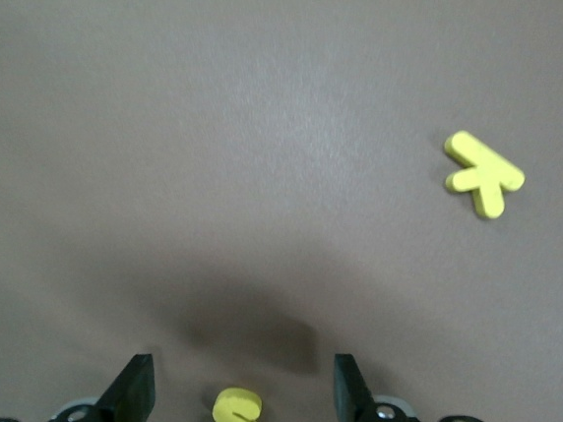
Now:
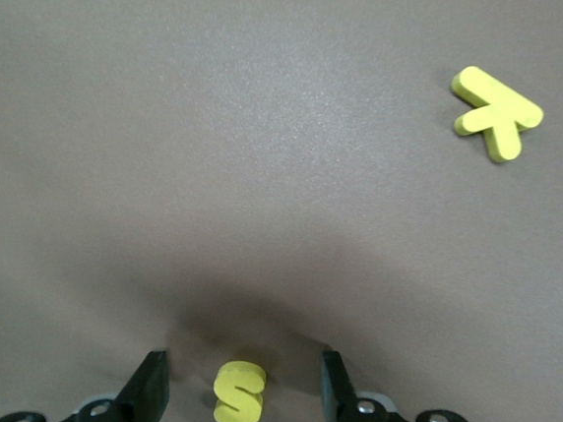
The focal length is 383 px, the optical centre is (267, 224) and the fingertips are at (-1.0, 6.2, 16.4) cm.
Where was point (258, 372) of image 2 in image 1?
[254, 400]
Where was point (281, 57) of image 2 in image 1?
[292, 111]
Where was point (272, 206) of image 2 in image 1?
[272, 226]
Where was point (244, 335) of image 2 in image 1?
[243, 360]
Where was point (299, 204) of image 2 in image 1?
[299, 230]
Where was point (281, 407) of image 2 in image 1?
out of view
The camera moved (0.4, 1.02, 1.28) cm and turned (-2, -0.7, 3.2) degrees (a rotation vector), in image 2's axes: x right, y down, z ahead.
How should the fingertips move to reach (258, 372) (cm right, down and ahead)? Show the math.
In image 1: (254, 400)
Lens distortion: small, but the shift is too small to rely on once the turn is undone
Estimated depth ≈ 15.0 cm
Right of the camera = (x - centre x) · depth / focal length = (258 - 267) · 15.0 / 383 = -0.4 cm
Down from the camera = (y - centre y) · depth / focal length = (372 - 224) · 15.0 / 383 = 5.8 cm
From the fingertips = (right, down, depth) - fingertips = (-0.4, 5.8, 15.0) - (-1.0, 6.2, 16.4) = (0.6, -0.4, -1.4) cm
Would closing now pinch that exact spot? yes
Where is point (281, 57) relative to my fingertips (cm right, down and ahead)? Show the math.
In image 1: (292, 111)
Lens distortion: small
Corrected for the turn = (292, 111) rotated by (2, 0.7, -3.2) degrees = (290, 95)
Shift in y = 95 - 57 = 38 px
Pixels from centre = 95 - 224 = -129 px
Depth = (focal length · move down - pixels from centre · move ahead) / shift = (383 · 1.02 - (-129) · 1.28) / 38 = (390.66 - (-165.12)) / 38 = 555.78 / 38 = 14.6 cm
Right of the camera = (x - centre x) · depth / focal length = (281 - 267) · 14.6 / 383 = 0.5 cm
Down from the camera = (y - centre y) · depth / focal length = (57 - 224) · 14.6 / 383 = -6.4 cm
From the fingertips = (right, down, depth) - fingertips = (0.5, -6.4, 14.6) - (-1.0, 6.2, 16.4) = (1.5, -12.6, -1.8) cm
Would closing now pinch that exact spot? no
